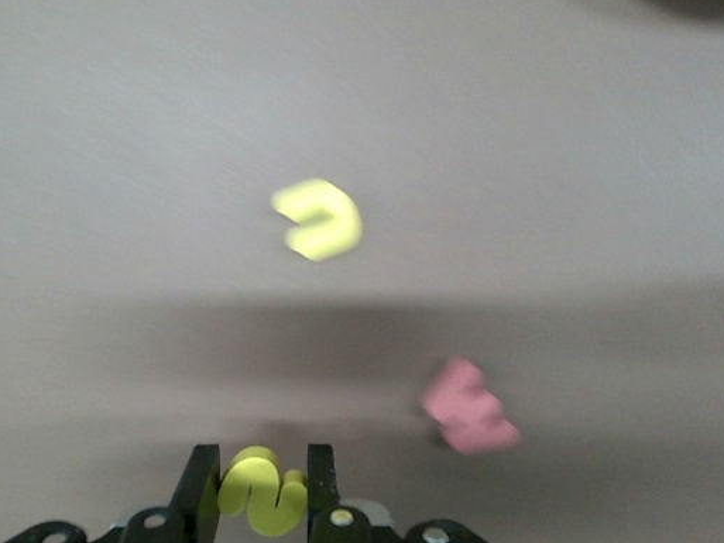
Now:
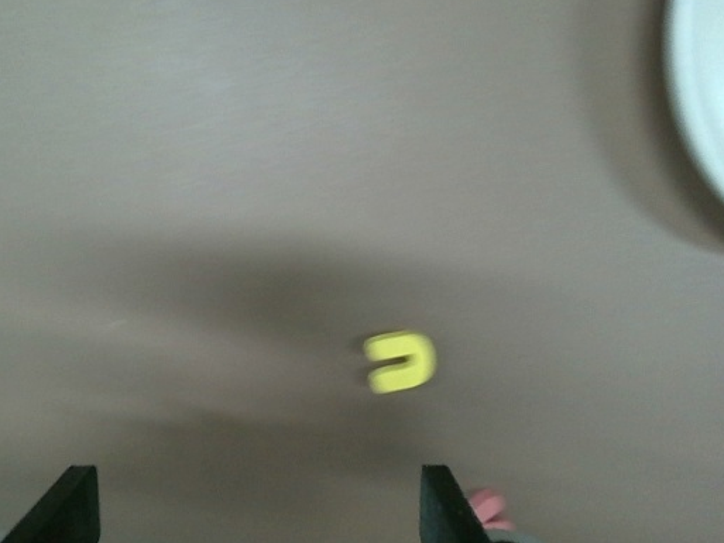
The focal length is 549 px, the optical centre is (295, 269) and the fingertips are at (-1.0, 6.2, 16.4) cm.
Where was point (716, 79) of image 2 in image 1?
out of view
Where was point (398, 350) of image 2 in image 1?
[312, 204]
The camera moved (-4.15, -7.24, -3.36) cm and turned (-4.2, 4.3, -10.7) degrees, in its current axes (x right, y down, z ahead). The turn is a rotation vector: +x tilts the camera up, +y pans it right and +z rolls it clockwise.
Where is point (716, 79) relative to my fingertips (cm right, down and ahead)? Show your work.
In image 1: out of view, so can't triangulate
Depth by eye ≈ 21.4 cm
Right of the camera ≈ 16.6 cm
Down from the camera ≈ -7.5 cm
Offset = (right, down, depth) - fingertips = (16.6, -7.5, 21.4) - (-1.0, 6.2, 16.4) = (17.6, -13.7, 5.0) cm
Between the fingers? no
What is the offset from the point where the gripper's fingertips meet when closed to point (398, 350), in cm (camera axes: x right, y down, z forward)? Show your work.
In image 1: (312, 204)
Lens distortion: small
Without the rotation = (312, 204) rotated by (4.2, -4.3, 10.7) degrees = (287, 164)
Disparity in y = 164 - 350 = -186 px
Pixels from centre = 164 - 269 = -105 px
Depth = (focal length · move down - pixels from centre · move ahead) / disparity = (549 · (-7.24) - (-105) · (-3.36)) / (-186) = (-3974.76 - 352.8) / (-186) = -4327.56 / (-186) = 23.3 cm
Right of the camera = (x - centre x) · depth / focal length = (398 - 295) · 23.3 / 549 = 4.4 cm
Down from the camera = (y - centre y) · depth / focal length = (350 - 269) · 23.3 / 549 = 3.4 cm
Offset = (right, down, depth) - fingertips = (4.4, 3.4, 23.3) - (-1.0, 6.2, 16.4) = (5.4, -2.8, 6.9) cm
Between the fingers? no
